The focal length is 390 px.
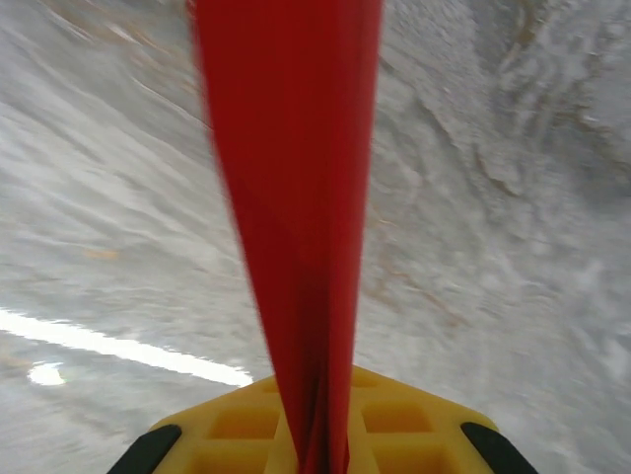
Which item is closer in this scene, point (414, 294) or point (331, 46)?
point (331, 46)

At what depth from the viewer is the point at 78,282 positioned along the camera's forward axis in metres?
0.163

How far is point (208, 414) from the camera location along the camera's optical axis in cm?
6.7

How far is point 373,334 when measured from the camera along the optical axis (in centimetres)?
20.4

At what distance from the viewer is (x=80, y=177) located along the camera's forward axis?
0.517 ft

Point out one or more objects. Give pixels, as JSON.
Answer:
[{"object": "folded paper", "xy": [296, 188]}]

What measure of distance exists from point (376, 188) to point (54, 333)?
15.9cm

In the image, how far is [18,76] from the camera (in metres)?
0.147

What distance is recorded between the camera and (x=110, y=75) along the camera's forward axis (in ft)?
0.507

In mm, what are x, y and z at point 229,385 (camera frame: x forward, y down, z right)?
(188, 72, -43)

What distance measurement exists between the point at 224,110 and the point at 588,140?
205 mm

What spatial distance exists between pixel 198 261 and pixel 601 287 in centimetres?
24.5

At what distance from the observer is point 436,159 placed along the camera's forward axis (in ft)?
0.649

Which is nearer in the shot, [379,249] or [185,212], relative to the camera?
[185,212]

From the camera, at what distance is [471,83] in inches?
7.74

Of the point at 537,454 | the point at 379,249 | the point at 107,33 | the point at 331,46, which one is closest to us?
the point at 107,33

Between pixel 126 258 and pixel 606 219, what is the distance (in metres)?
0.270

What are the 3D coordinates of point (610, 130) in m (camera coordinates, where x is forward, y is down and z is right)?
(0.224, -0.063, 0.173)
